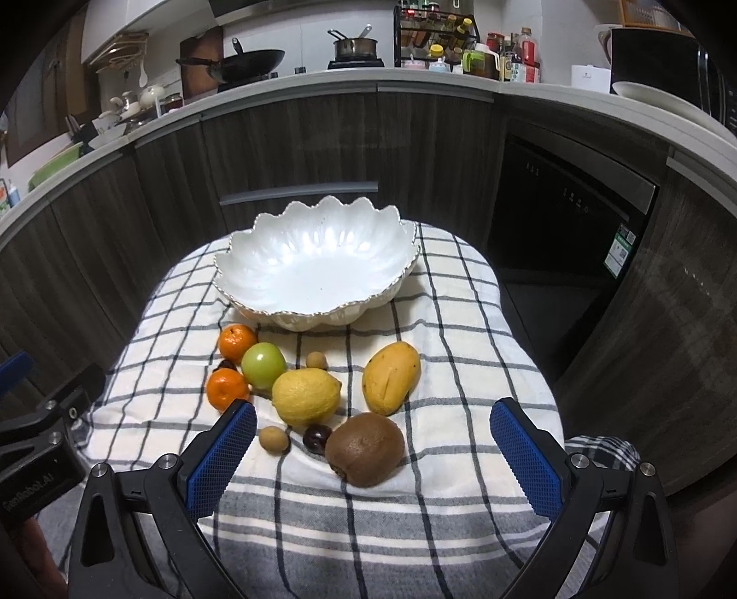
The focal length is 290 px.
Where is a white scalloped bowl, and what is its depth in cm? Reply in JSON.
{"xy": [331, 261], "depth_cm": 44.4}
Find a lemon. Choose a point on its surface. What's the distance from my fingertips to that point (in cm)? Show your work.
Where the fingertips would meet: at (374, 396), depth ≈ 12.9 cm
Lemon: at (305, 396), depth ≈ 23.5 cm
Forward = object depth - fingertip depth = 23.5 - 12.9 = 10.6 cm
Right of the fingertips ≈ -5.9 cm
Down from the fingertips ≈ 3.1 cm
Straight-line distance = sqrt(forward^2 + right^2 + down^2) = sqrt(10.6^2 + (-5.9)^2 + 3.1^2) = 12.5 cm
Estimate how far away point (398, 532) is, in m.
0.183
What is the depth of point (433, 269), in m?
0.430
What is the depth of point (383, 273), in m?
0.409
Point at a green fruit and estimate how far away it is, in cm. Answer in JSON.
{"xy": [262, 365], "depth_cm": 26.5}
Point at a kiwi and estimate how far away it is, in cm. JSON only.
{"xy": [364, 450], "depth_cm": 19.5}
